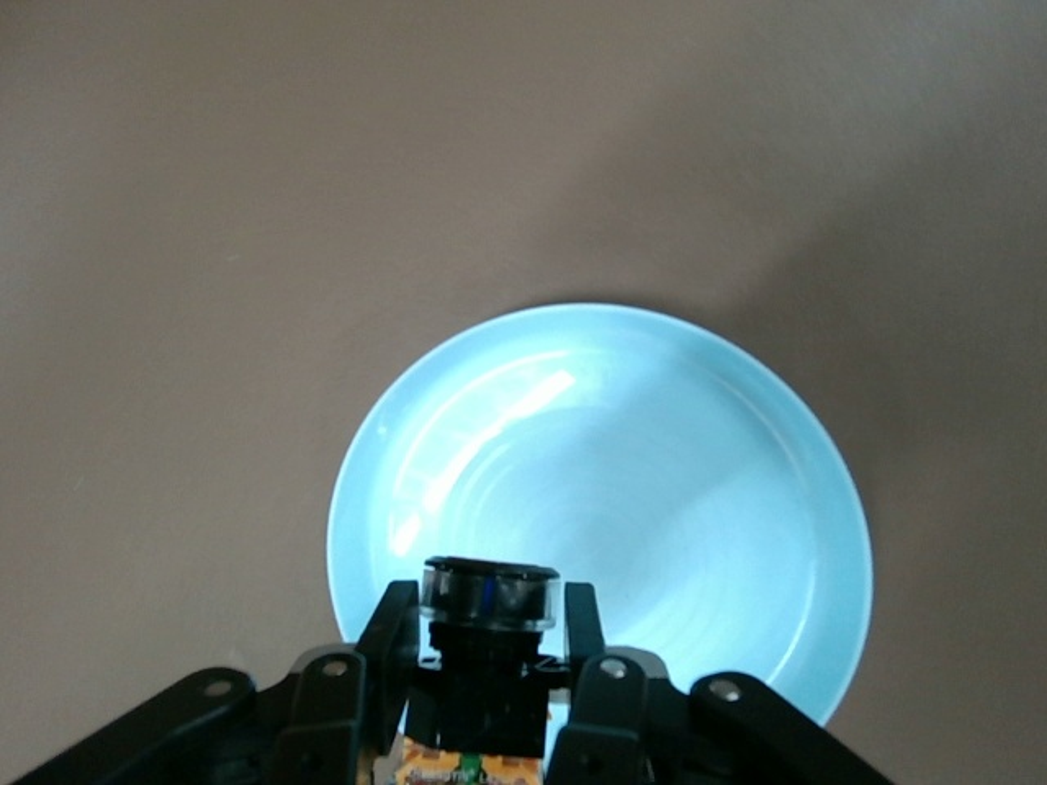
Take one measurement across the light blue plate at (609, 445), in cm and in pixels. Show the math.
True span ~ 17.5 cm
Opposite edges: (350, 448), (867, 539)
Span in pixels = sqrt((867 - 350)**2 + (539 - 448)**2) = 525 px
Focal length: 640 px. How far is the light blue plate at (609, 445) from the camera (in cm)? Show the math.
Distance = focal length * true span / span in pixels = 640 * 17.5 / 525 = 21.3 cm
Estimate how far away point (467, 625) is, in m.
0.146
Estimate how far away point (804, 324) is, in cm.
21.1
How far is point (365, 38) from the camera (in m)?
0.224
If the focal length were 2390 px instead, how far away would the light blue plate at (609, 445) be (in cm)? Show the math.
Distance = focal length * true span / span in pixels = 2390 * 17.5 / 525 = 79.7 cm
